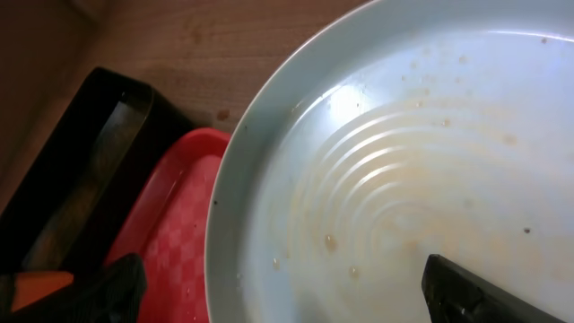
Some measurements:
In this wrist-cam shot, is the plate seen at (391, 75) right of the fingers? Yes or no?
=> Yes.
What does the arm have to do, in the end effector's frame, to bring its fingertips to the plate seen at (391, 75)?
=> Right 52 mm / up 50 mm / forward 75 mm.
